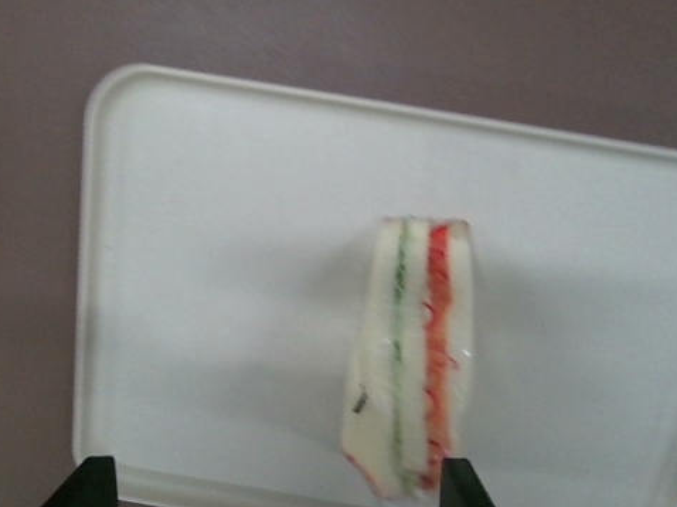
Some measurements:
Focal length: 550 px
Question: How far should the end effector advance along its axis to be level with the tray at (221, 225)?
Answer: Around 0.164 metres.

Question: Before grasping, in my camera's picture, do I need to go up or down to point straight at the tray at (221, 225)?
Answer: Up.

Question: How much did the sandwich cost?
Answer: Can't tell from the photo.

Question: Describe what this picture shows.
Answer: A layered sandwich with green and red fillings lies on a white tray on a brownish surface, with two dark gripper tips at the bottom edge.

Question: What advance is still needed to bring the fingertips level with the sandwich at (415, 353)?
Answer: Around 0.098 metres.

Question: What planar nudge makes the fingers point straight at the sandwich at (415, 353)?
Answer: 0.056 metres to the right, 0.006 metres up.

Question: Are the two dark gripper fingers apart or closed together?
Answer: Apart

